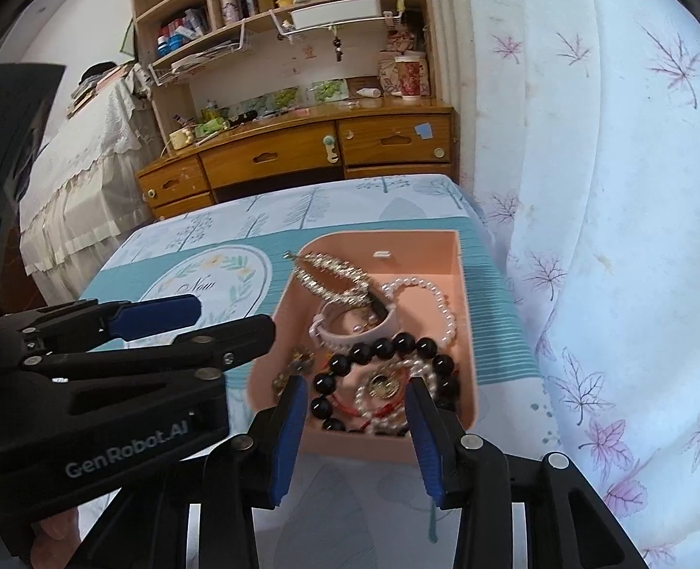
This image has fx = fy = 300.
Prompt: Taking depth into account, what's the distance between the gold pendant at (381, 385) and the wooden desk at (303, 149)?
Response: 34.1 inches

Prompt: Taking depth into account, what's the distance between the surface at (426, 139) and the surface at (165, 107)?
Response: 46.5 inches

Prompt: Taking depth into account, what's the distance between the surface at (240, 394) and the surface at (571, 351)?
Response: 14.1 inches

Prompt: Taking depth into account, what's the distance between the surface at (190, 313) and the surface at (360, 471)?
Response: 5.7 inches

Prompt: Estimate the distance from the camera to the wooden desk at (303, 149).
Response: 34.6 inches

